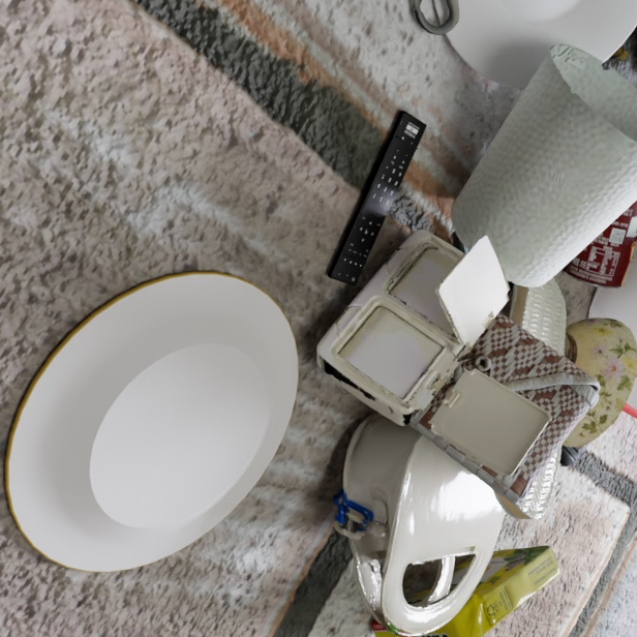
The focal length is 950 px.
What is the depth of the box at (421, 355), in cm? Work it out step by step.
Edges: (356, 296), (547, 424)
Real span ≈ 17.4 cm
Apparent span = √((547 - 356)² + (424 - 296)²) = 230 px
Depth = focal length · real span / apparent span = 950 · 17.4 / 230 = 71.9 cm
